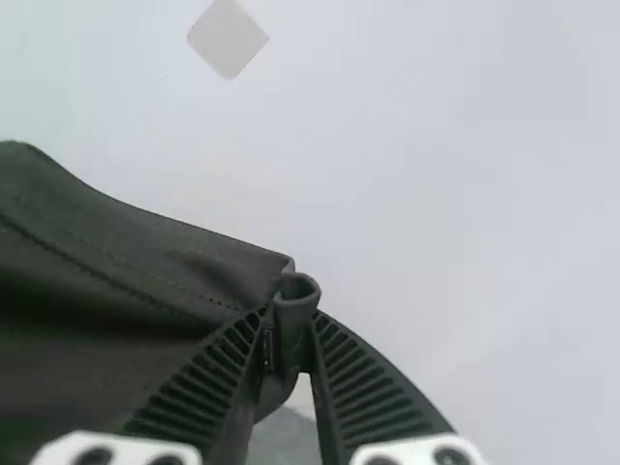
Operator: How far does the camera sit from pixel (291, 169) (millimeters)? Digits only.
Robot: 483
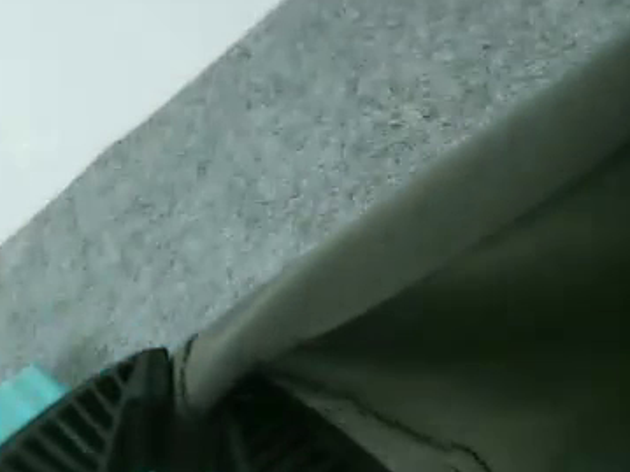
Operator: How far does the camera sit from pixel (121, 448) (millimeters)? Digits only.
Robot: 109
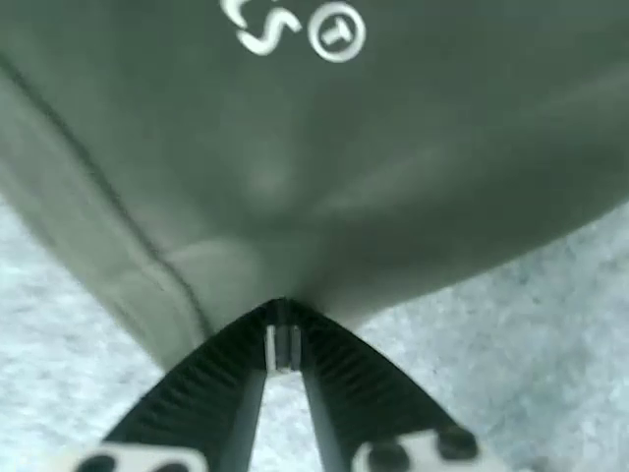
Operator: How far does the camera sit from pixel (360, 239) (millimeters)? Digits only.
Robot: 134
